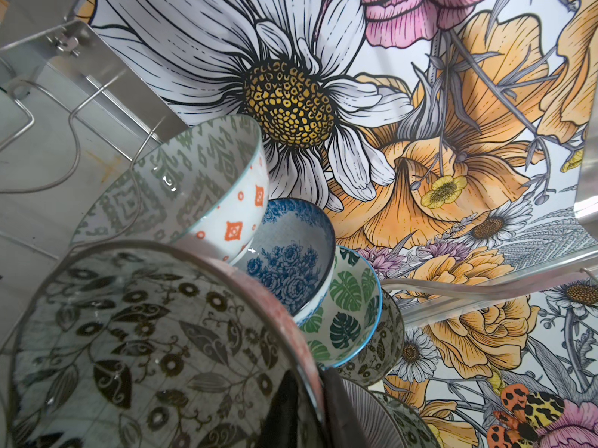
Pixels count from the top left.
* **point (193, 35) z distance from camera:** 24 cm
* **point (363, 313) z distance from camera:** 24 cm
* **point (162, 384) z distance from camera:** 11 cm
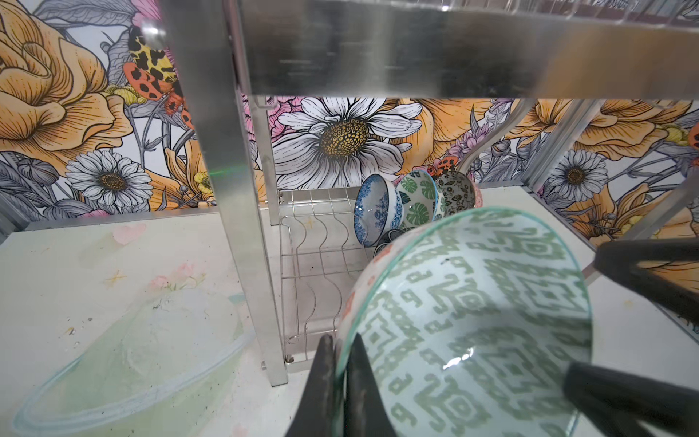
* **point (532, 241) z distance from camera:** 11 cm
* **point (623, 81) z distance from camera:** 12 cm
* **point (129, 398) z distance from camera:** 29 cm
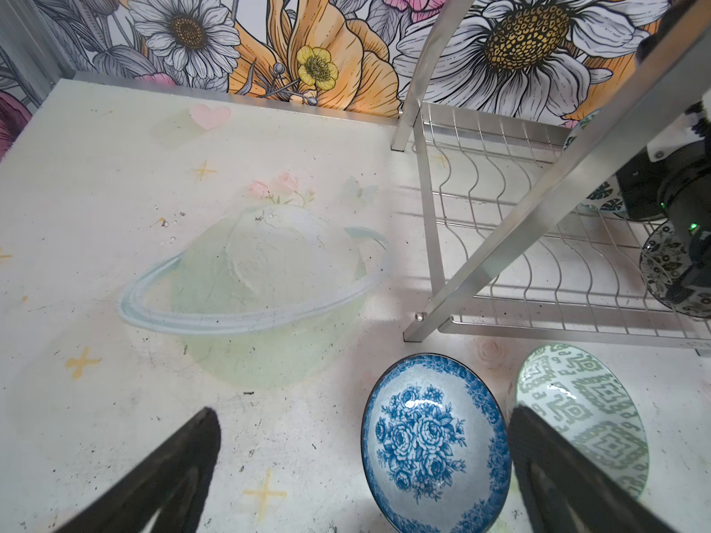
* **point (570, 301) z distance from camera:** 37 cm
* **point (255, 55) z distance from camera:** 42 cm
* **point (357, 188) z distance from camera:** 39 cm
